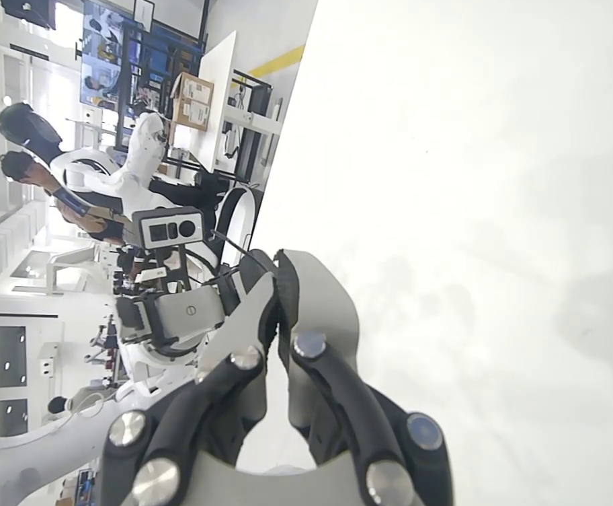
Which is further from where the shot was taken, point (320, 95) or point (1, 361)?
point (1, 361)

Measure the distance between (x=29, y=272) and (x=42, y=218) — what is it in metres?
0.994

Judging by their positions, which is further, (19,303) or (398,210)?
(19,303)

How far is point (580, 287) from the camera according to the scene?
20.3 cm

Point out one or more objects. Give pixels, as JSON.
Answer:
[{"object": "zip tie", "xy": [235, 243]}]

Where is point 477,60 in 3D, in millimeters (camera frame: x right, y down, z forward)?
(144, -159, 283)

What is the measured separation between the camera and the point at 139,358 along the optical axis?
12.45 inches

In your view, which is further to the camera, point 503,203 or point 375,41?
point 375,41

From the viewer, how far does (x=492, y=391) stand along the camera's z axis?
0.762 feet

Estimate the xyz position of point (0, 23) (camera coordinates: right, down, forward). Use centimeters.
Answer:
(-406.4, -302.1, 394.3)

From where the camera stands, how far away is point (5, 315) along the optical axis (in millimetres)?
4238

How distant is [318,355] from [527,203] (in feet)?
0.735

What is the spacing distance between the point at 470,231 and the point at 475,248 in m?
0.015

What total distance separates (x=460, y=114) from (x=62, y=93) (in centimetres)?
606.5

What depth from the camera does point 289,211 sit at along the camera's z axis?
0.540 m

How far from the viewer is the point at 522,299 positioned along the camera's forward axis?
0.228 m

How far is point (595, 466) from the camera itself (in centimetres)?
18.0

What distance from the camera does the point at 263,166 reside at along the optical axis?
2.309m
